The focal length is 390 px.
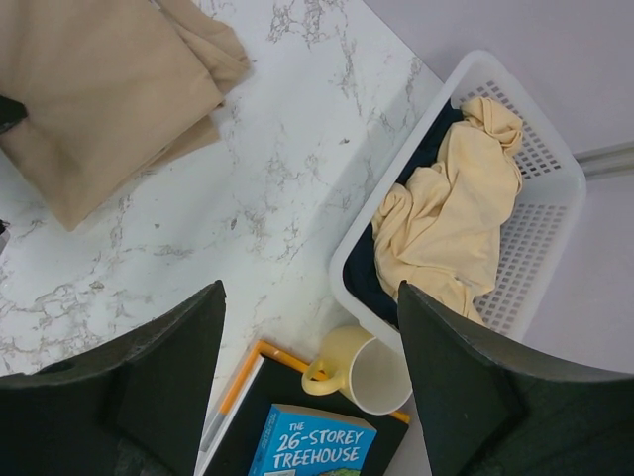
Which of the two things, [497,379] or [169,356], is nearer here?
[497,379]

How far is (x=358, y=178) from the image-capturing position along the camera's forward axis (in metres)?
0.501

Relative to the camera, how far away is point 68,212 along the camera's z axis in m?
0.357

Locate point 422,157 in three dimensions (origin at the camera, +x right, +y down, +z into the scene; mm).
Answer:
(129, -98, 467)

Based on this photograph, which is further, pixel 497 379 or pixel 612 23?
pixel 612 23

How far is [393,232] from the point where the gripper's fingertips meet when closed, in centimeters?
30.7

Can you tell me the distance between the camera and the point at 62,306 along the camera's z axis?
14.70 inches

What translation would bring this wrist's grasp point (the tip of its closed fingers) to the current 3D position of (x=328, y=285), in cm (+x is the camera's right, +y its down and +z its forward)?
(1.8, 3.6, 33.2)

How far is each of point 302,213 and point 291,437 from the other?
0.251 m

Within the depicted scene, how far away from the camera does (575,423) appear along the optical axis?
0.171ft

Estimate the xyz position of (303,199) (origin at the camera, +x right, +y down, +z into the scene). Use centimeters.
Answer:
(-1.4, -4.7, 47.1)

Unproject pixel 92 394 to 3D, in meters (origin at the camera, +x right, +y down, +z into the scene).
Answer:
(-0.036, 0.025, 0.061)

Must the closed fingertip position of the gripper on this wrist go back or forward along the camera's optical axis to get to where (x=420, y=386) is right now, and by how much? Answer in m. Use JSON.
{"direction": "back", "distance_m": 0.030}

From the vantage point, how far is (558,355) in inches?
16.82

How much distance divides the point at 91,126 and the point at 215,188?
0.132m

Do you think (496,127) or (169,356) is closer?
(169,356)

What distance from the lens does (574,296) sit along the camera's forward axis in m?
0.452

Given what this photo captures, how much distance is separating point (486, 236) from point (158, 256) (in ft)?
1.288

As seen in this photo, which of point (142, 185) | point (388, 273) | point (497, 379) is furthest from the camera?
point (388, 273)

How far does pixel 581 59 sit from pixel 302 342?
445 millimetres

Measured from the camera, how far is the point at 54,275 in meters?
0.371

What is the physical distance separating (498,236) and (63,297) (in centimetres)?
51.8

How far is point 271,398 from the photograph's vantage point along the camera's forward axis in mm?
424

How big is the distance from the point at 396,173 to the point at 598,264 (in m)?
0.272

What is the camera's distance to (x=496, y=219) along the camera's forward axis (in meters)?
0.490

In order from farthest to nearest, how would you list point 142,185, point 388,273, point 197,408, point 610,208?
point 610,208 > point 388,273 > point 142,185 > point 197,408

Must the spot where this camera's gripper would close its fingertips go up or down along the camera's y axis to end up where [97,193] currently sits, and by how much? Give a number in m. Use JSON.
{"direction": "up", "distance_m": 0.063}
